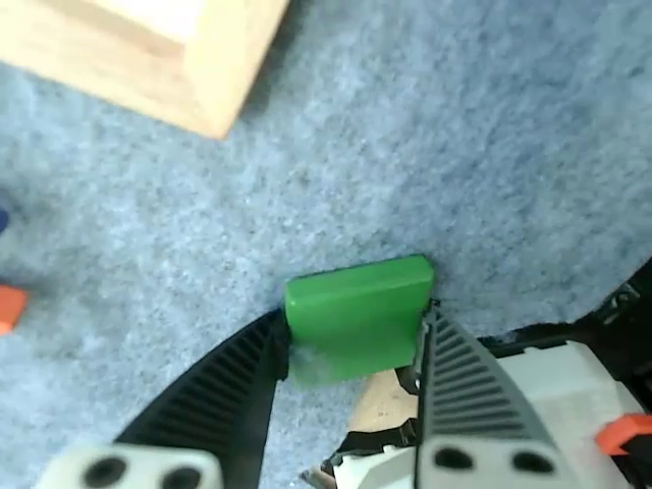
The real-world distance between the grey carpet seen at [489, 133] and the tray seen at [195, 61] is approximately 57 millimeters.
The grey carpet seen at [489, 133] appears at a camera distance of 92 millimeters.
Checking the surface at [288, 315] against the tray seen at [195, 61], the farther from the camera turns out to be the surface at [288, 315].
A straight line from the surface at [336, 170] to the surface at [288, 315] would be 36 millimeters long.
